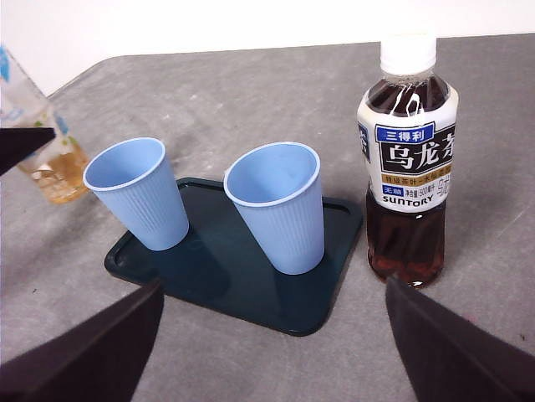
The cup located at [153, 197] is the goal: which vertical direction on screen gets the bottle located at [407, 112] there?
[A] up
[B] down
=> B
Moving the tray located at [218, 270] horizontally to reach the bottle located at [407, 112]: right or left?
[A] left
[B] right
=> B
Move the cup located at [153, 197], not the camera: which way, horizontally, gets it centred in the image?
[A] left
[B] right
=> B
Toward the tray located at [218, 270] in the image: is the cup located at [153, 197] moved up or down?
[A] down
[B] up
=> A
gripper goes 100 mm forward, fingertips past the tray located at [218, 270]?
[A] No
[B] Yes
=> A
